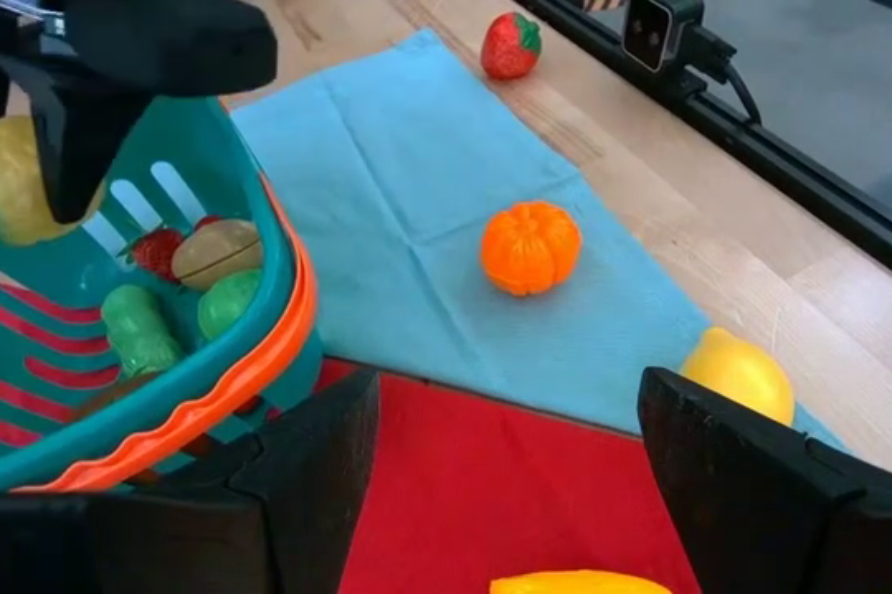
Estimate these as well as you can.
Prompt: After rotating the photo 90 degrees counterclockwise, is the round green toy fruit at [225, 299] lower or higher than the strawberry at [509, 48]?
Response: lower

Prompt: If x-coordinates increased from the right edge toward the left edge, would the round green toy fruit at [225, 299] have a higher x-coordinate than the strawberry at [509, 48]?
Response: yes

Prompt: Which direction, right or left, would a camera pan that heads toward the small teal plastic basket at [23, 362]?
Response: left

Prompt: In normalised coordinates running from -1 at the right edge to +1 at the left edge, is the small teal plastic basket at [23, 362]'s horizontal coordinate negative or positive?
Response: positive

